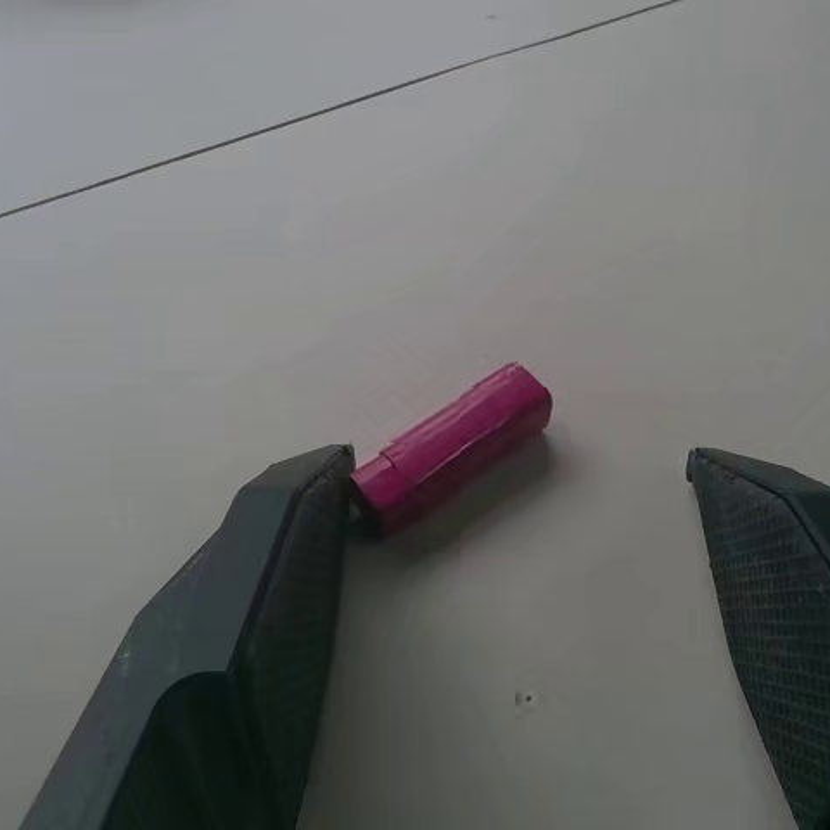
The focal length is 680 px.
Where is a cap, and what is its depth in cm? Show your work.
Location: (457, 446)
Endpoints: (363, 509), (541, 384)
Span in the image = sqrt((541 - 363)^2 + (509 - 384)^2) = 218 px
Real span: about 3.2 cm
Depth = focal length * real span / span in the image = 680 * 3.2 / 218 = 10.0 cm
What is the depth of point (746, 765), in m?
0.08
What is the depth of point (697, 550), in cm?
9.9
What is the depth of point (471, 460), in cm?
9.9
